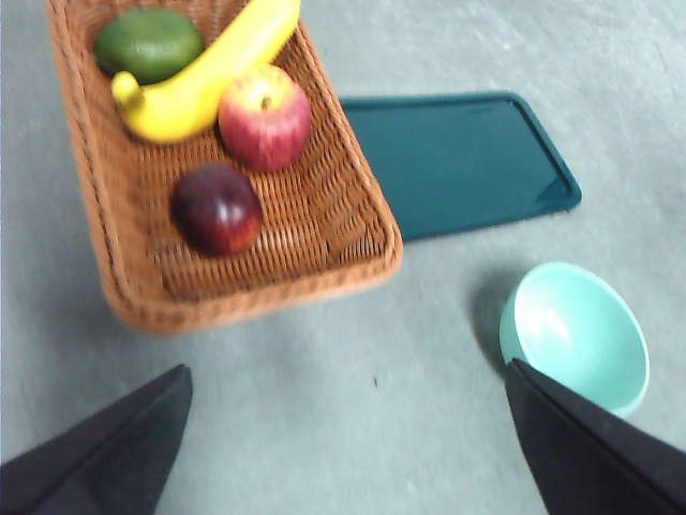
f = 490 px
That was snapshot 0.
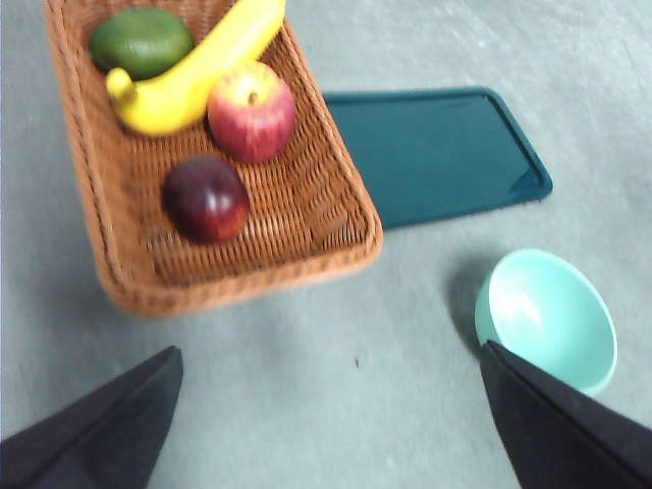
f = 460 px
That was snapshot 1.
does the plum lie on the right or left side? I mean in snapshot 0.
left
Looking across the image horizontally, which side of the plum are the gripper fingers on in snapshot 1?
right
